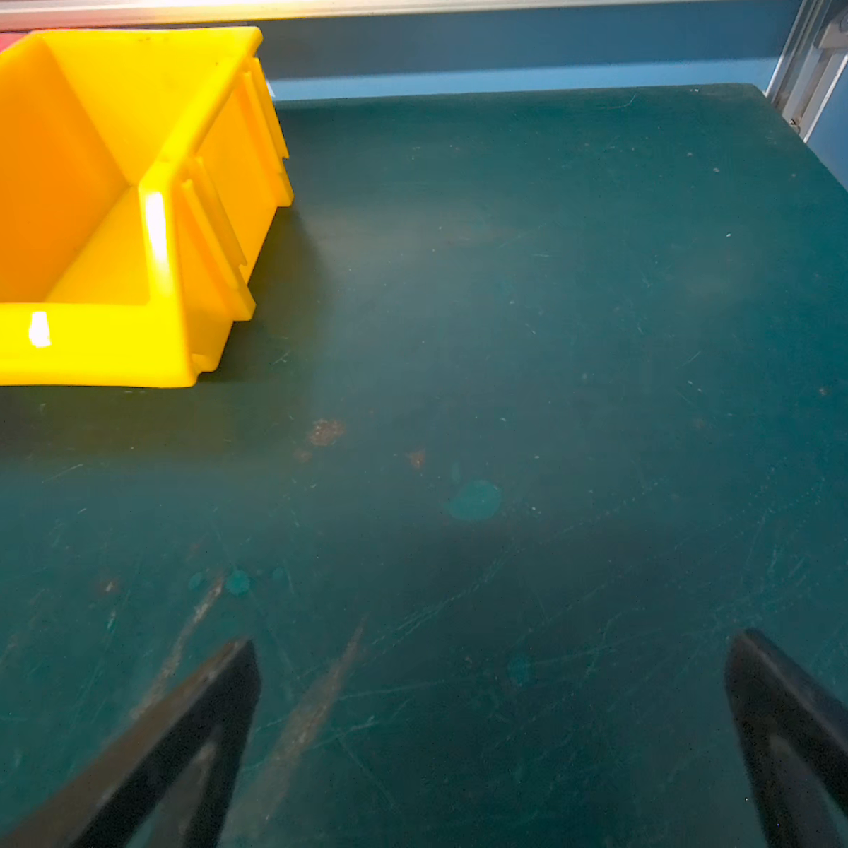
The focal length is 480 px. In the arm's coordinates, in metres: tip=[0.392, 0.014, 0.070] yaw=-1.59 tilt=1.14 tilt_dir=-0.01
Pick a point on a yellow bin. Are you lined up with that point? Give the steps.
Yellow bin: at (35, 198)
Going straight down, the gripper lands at: (469, 709)
Gap right in the image ~ -0.208 m
Gap up in the image ~ 0.191 m
Image right, in the arm's axes = (cos(yaw), sin(yaw)) = (cos(-1.59), sin(-1.59)) = (-0.019, -1.000)
Image up, in the arm's axes = (-sin(yaw), cos(yaw)) = (1.000, -0.019)
Move = gap right * image right + gap up * image up = -0.208 * (-0.019, -1.000) + 0.191 * (1.000, -0.019) = (0.195, 0.204) m
Target = tip + move = (0.392, 0.014) + (0.195, 0.204) = (0.587, 0.218) m
Length of the move = sqrt(0.195**2 + 0.204**2) = 0.282 m
Lined up (within 0.02 m)? 0.282 >= 0.02, so no
